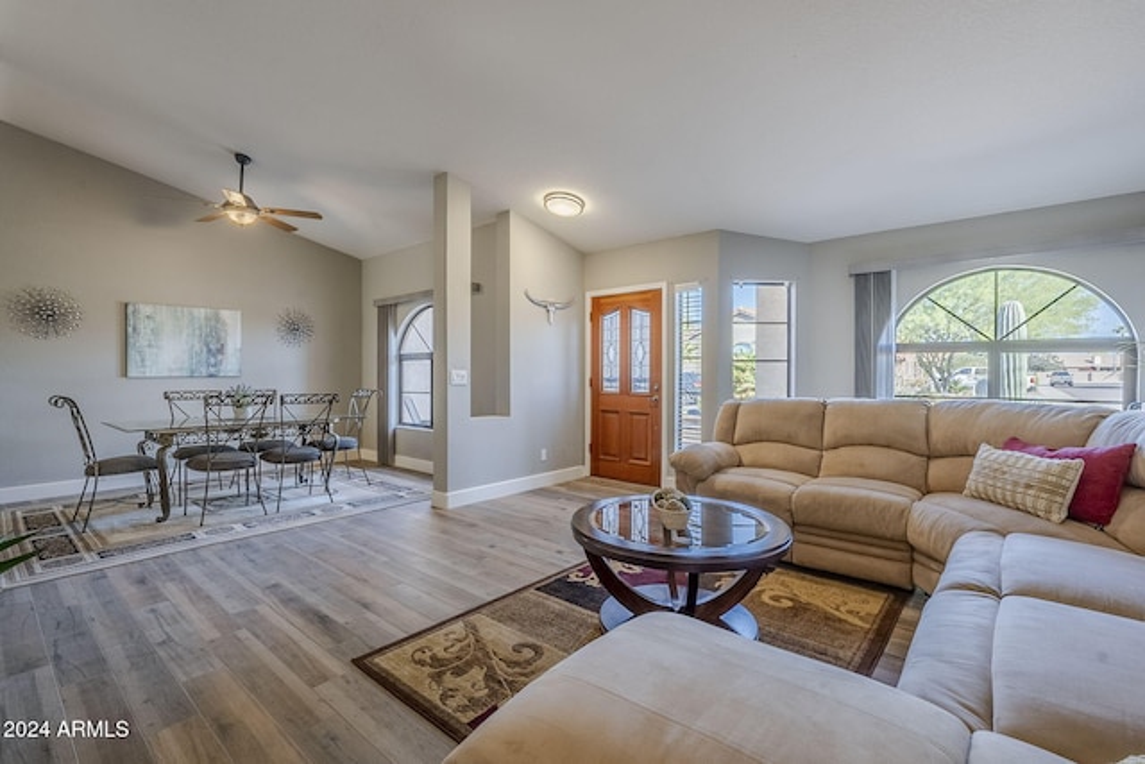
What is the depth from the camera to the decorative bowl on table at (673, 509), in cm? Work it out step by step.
Edges: (670, 488), (670, 530)
Actual span across the view ≈ 17.7 cm
Span in the image = 530 − 488 = 42 px
Focal length ≈ 510 px
Distance from the camera = focal length × actual span / span in the image = 510 × 17.7 / 42 = 214.9 cm
